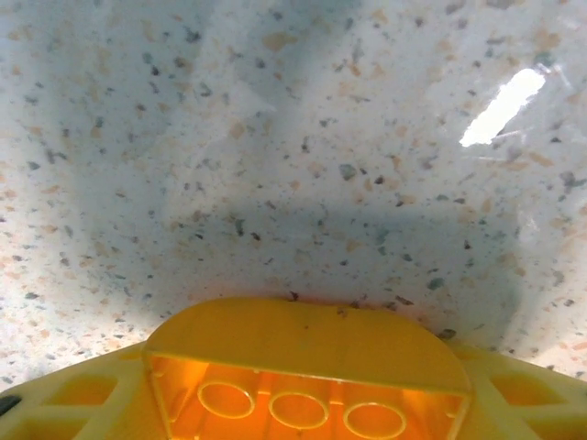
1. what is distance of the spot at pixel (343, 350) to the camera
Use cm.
Approximately 7.1 centimetres
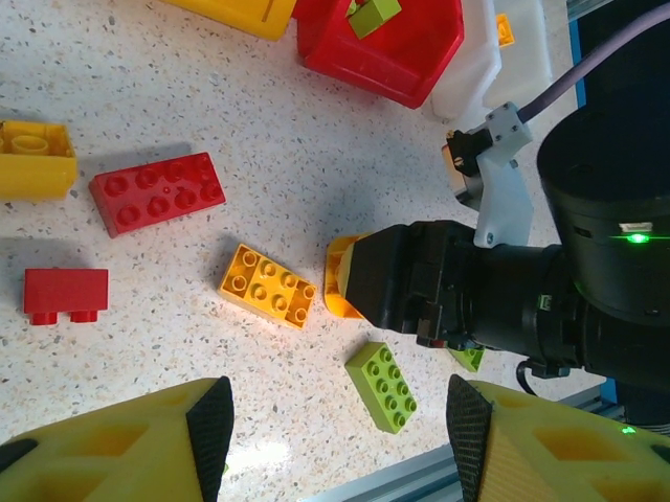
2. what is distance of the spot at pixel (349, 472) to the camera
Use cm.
Approximately 30.1 centimetres
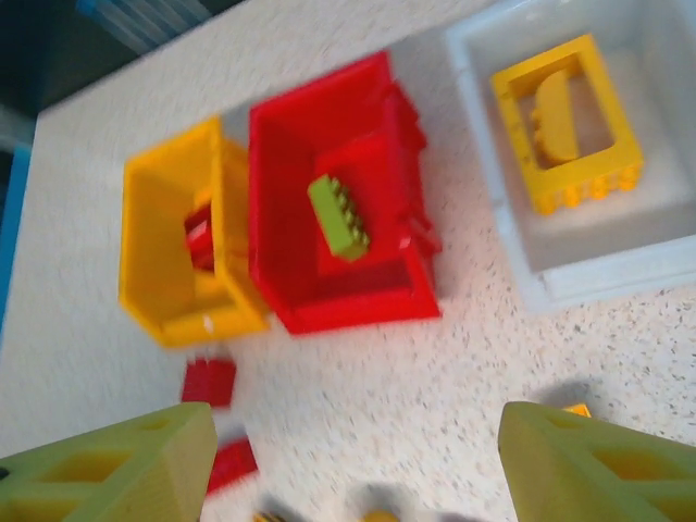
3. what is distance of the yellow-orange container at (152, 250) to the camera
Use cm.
Approximately 39.3 centimetres
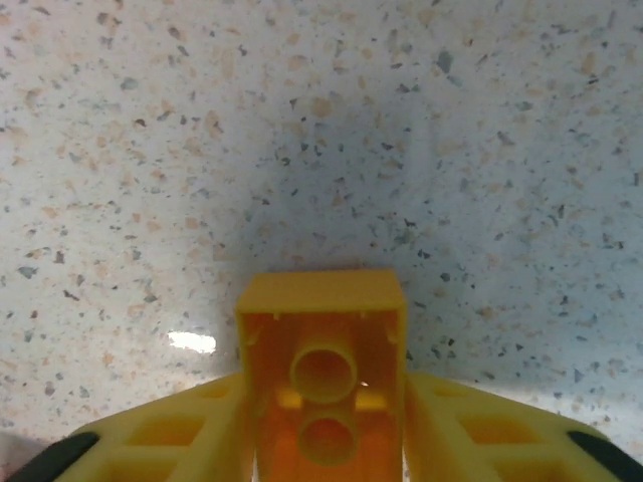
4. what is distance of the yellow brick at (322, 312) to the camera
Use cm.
Approximately 7.7 centimetres
